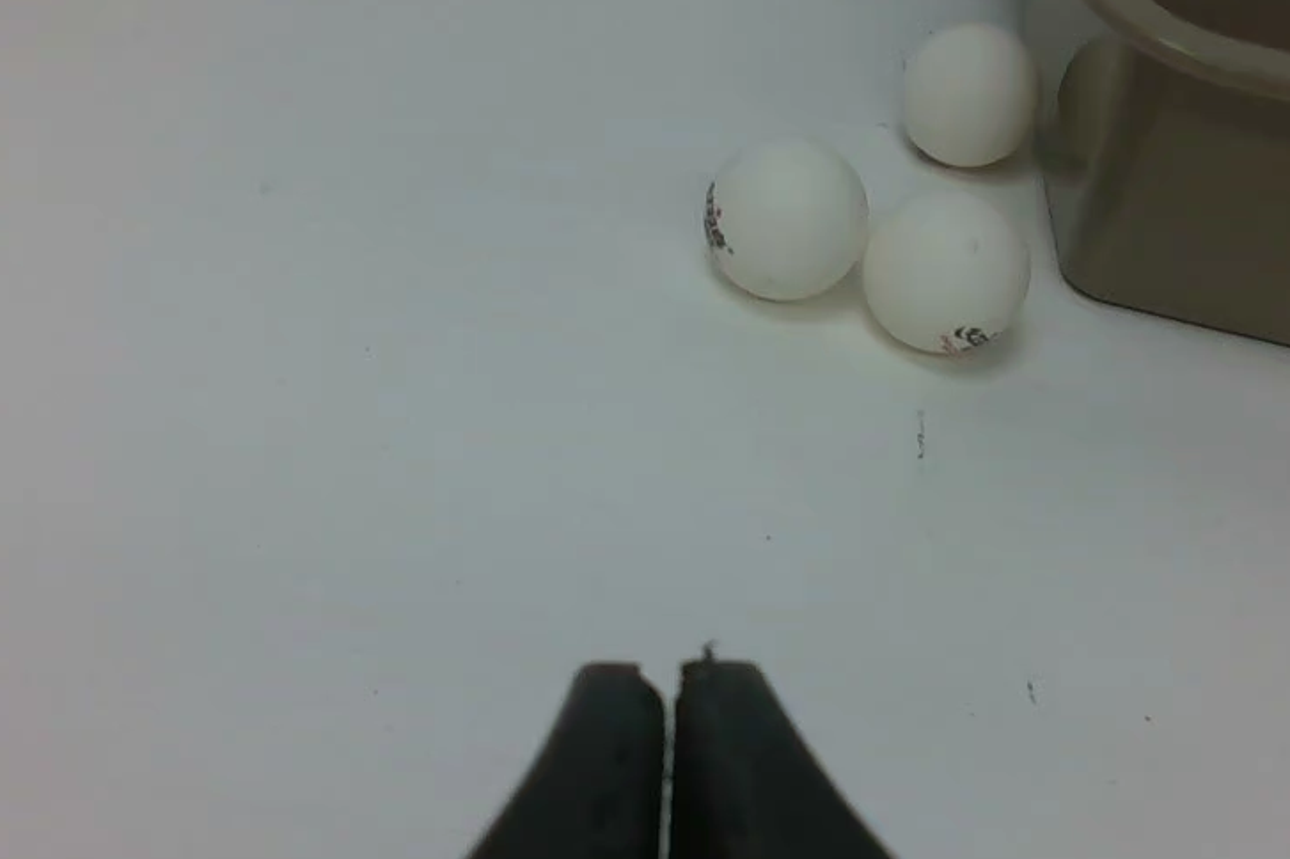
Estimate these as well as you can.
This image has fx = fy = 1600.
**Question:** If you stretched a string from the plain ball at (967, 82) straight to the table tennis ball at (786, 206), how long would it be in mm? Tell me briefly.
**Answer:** The distance is about 97 millimetres.

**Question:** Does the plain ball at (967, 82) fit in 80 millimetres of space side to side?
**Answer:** Yes.

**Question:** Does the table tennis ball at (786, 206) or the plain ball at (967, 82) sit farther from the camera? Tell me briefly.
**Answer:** The plain ball is further.

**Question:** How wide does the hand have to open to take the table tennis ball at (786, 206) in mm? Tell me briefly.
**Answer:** 39 millimetres wide.

